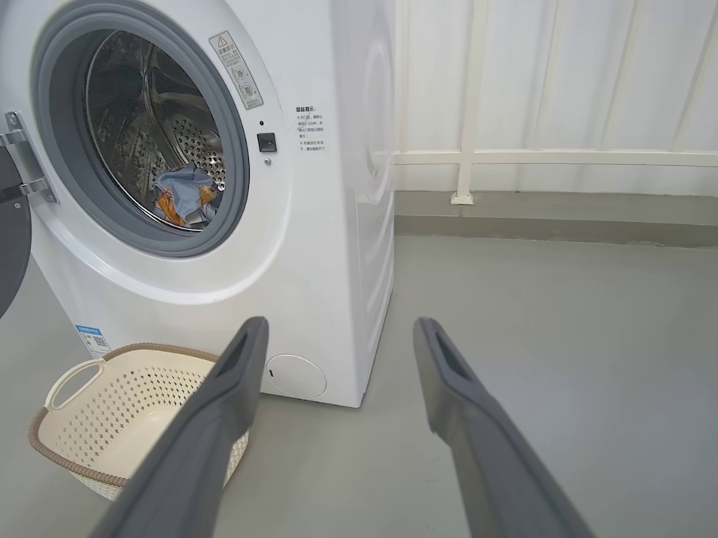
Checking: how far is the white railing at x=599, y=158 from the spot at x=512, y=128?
27.0 centimetres
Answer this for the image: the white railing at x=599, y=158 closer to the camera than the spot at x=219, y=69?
no
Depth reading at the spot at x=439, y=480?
52.7 centimetres
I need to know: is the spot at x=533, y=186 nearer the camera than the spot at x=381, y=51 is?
no
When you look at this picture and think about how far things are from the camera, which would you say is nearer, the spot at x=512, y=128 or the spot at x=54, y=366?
the spot at x=54, y=366
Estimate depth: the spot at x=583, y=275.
99.8 centimetres
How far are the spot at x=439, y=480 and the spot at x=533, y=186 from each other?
108.0 centimetres
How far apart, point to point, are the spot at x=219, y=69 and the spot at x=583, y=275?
97.9 centimetres
